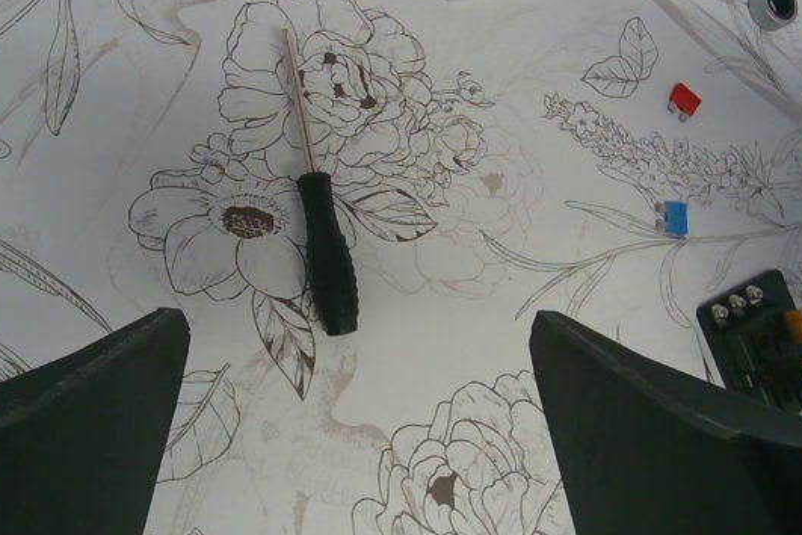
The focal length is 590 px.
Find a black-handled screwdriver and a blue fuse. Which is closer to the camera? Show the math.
Black-handled screwdriver: at (328, 256), depth ≈ 26.2 cm
Blue fuse: at (674, 210), depth ≈ 34.2 cm
Comparison: 26.2 < 34.2
Closer to the camera: black-handled screwdriver
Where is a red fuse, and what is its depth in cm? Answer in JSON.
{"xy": [684, 103], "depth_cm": 35.8}
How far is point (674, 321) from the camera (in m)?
0.332
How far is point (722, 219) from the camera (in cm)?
35.5
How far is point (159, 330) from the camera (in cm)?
13.1
